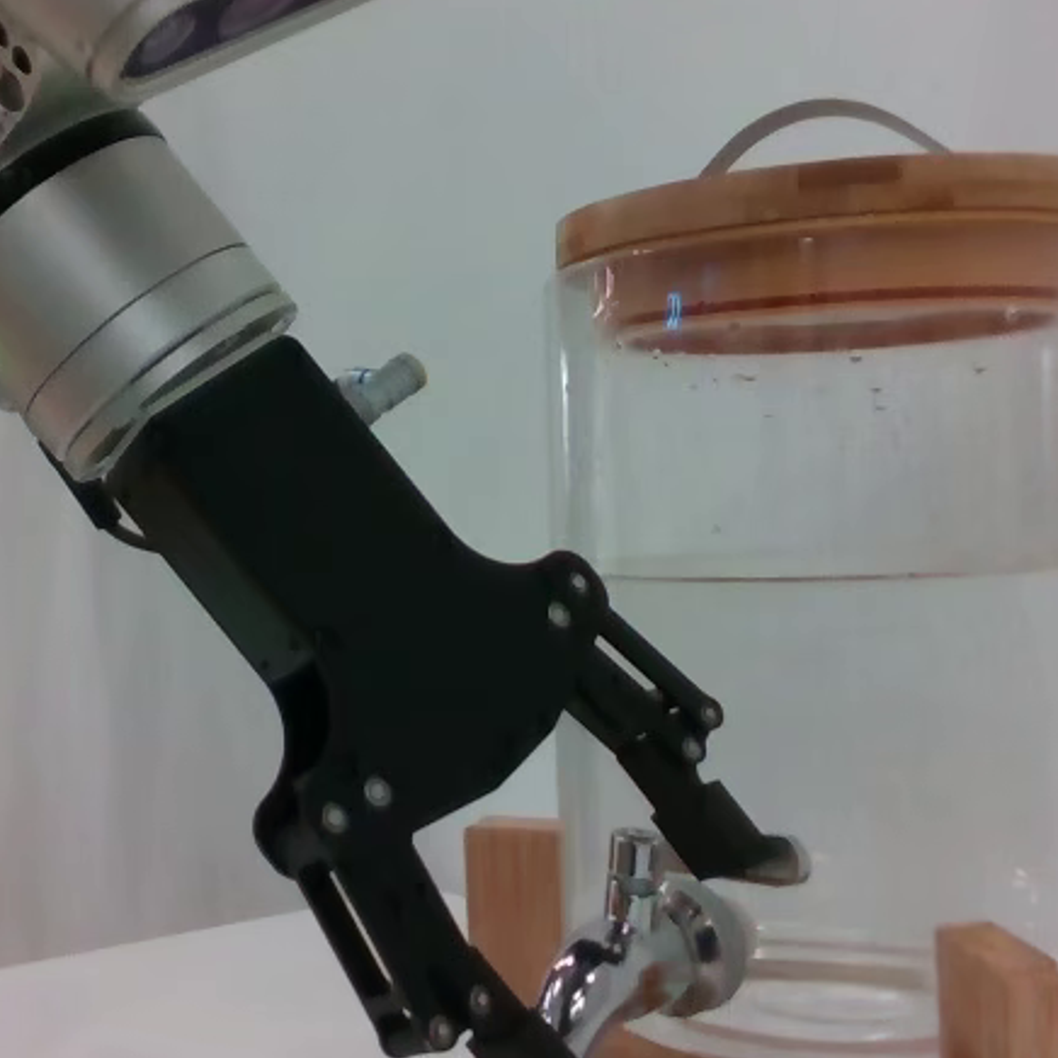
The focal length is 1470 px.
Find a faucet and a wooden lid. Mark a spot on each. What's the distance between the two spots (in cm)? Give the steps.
Faucet: pixel (670, 950), depth ≈ 35.3 cm
Wooden lid: pixel (882, 190), depth ≈ 32.8 cm
Gap in the image plane ≈ 18.1 cm
Depth gap = 35.3 - 32.8 = 2.5 cm
Straight-line distance = √(gap in the image plane² + depth gap²) = √(18.1² + 2.5²) = 18.3 cm
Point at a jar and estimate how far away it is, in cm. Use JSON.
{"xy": [833, 367], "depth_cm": 34.2}
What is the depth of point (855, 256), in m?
0.332
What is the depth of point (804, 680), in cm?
35.5
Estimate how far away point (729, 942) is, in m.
0.358
